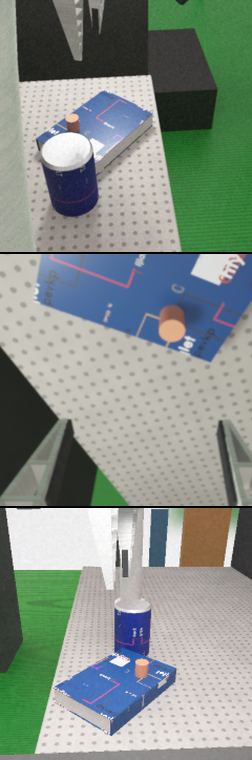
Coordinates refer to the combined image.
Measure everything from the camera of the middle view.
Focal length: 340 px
Depth reading at the cap located at x=172, y=324?
(1) 285 mm
(2) 156 mm
(1)

Tell me how far into the scene the surface at x=205, y=455 sits, measured from the camera.
(1) 128 mm
(2) 251 mm
(3) 968 mm
(4) 493 mm
(4)

what is distance of the book located at x=150, y=265 to the camera
(1) 498 mm
(2) 279 mm
(3) 156 mm
(4) 891 mm
(2)

please estimate depth for the surface at x=125, y=281
(1) 451 mm
(2) 291 mm
(2)

